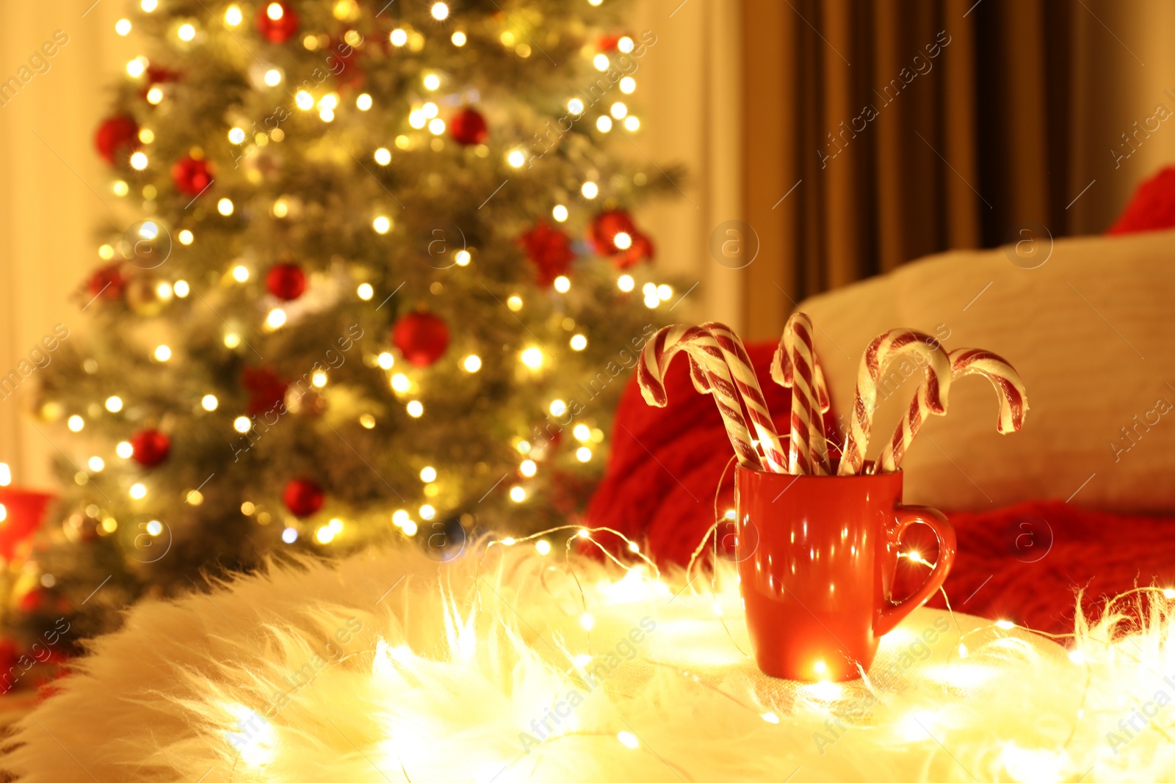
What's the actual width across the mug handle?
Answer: Approximately 3.3 centimeters
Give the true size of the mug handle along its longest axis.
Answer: Approximately 6.9 centimeters
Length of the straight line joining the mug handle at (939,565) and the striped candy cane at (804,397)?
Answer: Approximately 11.0 centimeters
